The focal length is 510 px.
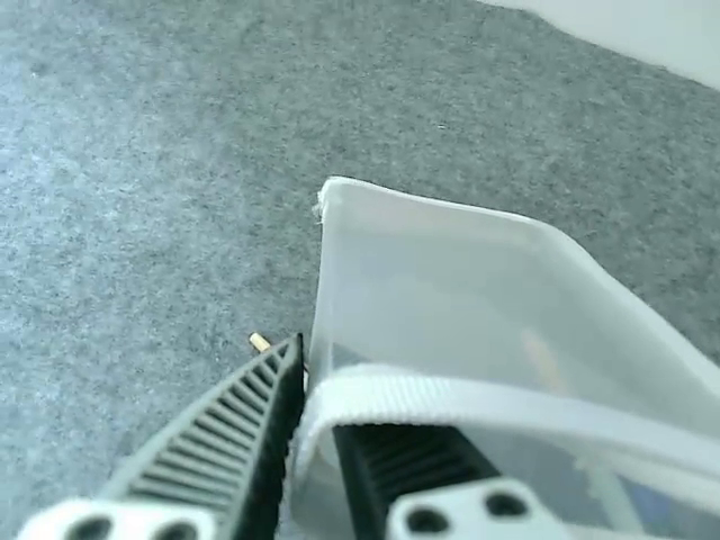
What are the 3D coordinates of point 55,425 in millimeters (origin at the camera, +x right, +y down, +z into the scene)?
(-133, 66, 222)

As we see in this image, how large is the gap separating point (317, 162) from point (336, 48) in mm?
87

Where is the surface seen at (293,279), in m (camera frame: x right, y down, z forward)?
(-0.033, 0.003, 0.252)

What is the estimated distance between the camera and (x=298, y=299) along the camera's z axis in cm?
24.8

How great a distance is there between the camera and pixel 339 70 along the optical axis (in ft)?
1.02

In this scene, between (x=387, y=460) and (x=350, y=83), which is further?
(x=350, y=83)

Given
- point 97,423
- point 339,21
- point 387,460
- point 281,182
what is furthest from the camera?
point 339,21

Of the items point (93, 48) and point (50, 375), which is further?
point (93, 48)

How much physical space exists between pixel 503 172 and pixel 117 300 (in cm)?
21.2

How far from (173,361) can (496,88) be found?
23.9cm

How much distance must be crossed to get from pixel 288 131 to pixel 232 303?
10.8cm

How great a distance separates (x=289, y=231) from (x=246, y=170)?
46 mm

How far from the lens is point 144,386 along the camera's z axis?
22.9cm

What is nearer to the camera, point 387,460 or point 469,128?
point 387,460

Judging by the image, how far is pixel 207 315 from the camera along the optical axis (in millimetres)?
244

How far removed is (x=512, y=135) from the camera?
0.29 metres

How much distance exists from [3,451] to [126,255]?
10.0 cm

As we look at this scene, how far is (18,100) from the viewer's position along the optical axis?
0.967 feet

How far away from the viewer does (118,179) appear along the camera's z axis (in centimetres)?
27.4

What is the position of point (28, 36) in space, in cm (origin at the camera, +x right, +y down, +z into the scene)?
(-20.7, -14.9, 31.6)

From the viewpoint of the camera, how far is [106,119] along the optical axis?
0.954 feet

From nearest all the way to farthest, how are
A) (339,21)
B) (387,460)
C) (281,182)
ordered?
(387,460)
(281,182)
(339,21)

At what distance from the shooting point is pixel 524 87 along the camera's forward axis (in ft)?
1.01
